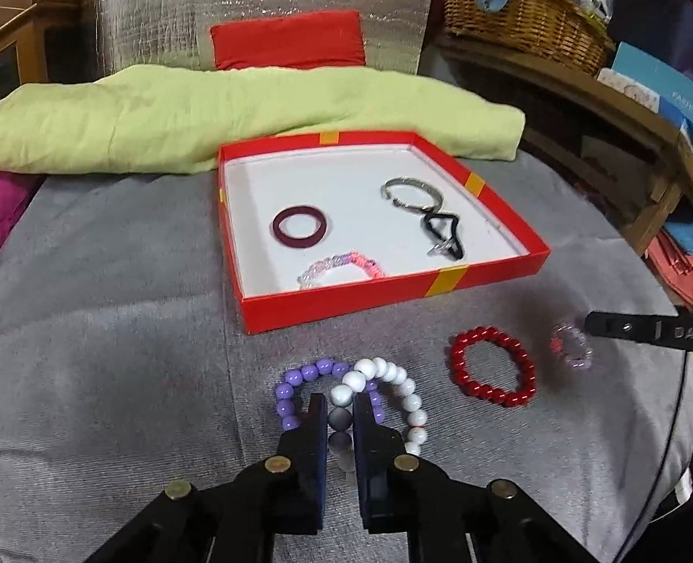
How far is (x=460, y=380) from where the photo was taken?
174mm

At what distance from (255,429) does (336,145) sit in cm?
35.5

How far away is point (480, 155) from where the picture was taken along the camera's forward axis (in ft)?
1.560

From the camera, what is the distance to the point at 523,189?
43.1 centimetres

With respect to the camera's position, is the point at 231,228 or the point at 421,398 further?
the point at 231,228

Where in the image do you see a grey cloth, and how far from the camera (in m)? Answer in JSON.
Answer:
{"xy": [101, 296], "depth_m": 0.196}

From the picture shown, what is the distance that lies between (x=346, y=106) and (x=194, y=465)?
0.435 m

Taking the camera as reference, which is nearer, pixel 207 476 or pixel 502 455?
pixel 207 476

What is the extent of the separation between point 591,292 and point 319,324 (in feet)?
0.952

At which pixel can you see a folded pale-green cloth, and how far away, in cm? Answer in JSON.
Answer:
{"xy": [211, 115], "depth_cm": 31.7}

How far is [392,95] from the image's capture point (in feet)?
1.417

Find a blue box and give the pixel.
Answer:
(672, 94)

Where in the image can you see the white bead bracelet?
(389, 379)

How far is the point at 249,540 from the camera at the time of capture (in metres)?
0.045

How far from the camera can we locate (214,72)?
1.728 ft

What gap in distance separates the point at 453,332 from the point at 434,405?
0.191 feet

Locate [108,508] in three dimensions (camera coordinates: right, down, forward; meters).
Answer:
(-0.123, 0.112, 0.097)

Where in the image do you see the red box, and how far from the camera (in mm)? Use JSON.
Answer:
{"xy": [387, 296], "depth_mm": 208}

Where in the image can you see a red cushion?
(288, 39)

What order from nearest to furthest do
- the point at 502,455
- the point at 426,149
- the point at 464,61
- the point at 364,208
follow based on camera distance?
the point at 502,455
the point at 364,208
the point at 426,149
the point at 464,61

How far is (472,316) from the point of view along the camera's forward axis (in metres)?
0.218

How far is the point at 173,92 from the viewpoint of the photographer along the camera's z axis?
1.056 ft

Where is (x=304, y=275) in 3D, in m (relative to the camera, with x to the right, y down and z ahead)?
(-0.029, -0.004, 0.218)
